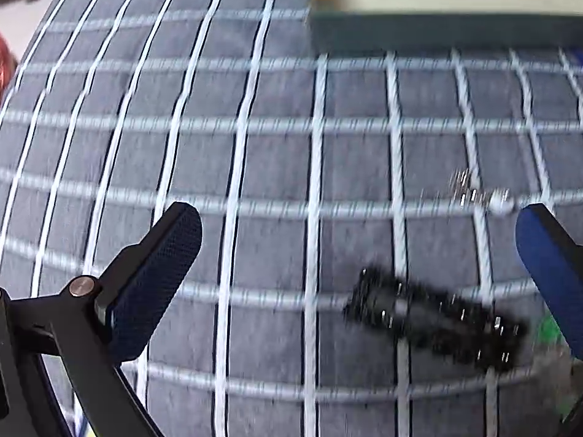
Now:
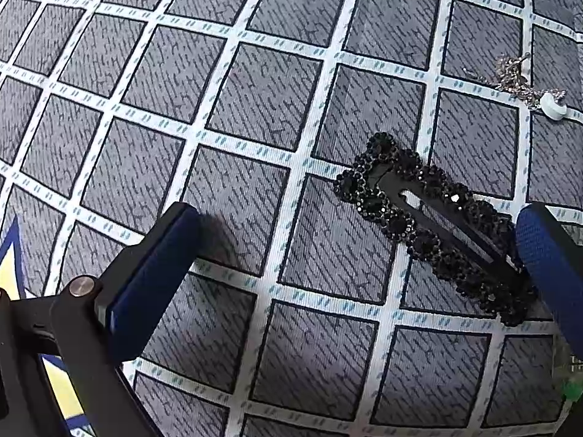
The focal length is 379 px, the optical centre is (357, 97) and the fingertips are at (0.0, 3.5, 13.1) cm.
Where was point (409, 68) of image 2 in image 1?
[377, 205]
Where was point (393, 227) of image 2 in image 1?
[394, 329]
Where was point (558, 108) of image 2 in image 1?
[506, 205]
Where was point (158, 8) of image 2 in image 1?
[160, 190]
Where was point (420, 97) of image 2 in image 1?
[390, 227]
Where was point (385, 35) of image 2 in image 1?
[352, 179]
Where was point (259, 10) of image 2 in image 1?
[244, 180]
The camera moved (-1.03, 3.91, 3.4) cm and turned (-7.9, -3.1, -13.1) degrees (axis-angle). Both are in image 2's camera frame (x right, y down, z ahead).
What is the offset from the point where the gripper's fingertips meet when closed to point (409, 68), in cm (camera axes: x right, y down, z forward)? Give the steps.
Match in image 1: (377, 205)
Lens distortion: small
Corrected for the turn = (377, 205) rotated by (7.9, 3.1, 13.1) degrees = (378, 155)
Shift in y = 155 − 68 = 87 px
Pixels from centre = 155 − 97 = 58 px
Depth = (focal length × move down − pixels from centre × move ahead) / shift = (379 × 3.91 − 58 × 3.4) / 87 = (1481.89 − 197.2) / 87 = 1284.69 / 87 = 14.8 cm
Right of the camera = (x − centre x) × depth / focal length = (409 − 357) × 14.8 / 379 = 2.0 cm
Down from the camera = (y − centre y) × depth / focal length = (68 − 97) × 14.8 / 379 = -1.1 cm
Offset = (right, down, depth) − fingertips = (2.0, -1.1, 14.8) − (0.0, 3.5, 13.1) = (2.0, -4.6, 1.7) cm
Is that point where the fingertips would close? no
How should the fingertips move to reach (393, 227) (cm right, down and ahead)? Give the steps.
Match in image 1: (394, 329)
Lens distortion: too large to triangulate
Depth ≈ 11.7 cm
Right of the camera ≈ 1.2 cm
Down from the camera ≈ 4.2 cm
Offset = (right, down, depth) − fingertips = (1.2, 4.2, 11.7) − (0.0, 3.5, 13.1) = (1.2, 0.7, -1.4) cm
Is that point where the fingertips would close? yes
